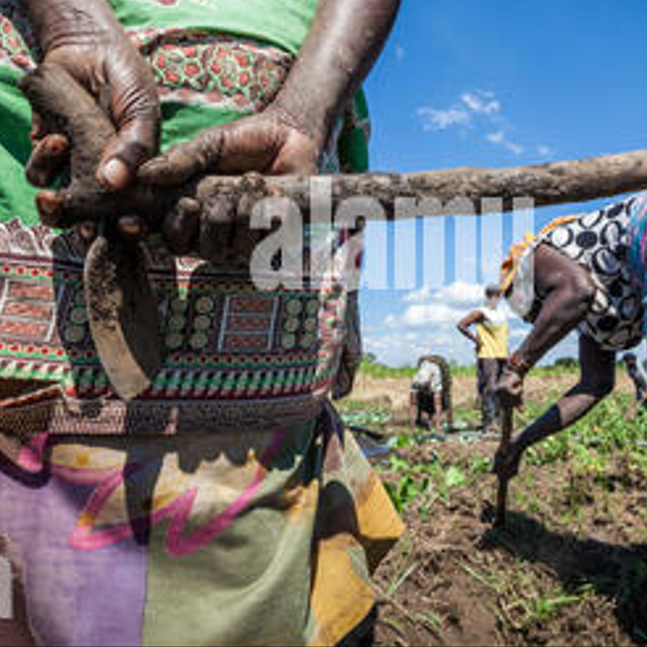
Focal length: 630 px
- straight-line distance point x=182, y=117 to the metal hoe blade near x=122, y=314: 20.6 cm
- the metal hoe blade camera range: 58.2 cm
- distance from camera to the colorful patterned skirt near x=140, y=537: 61.5 cm
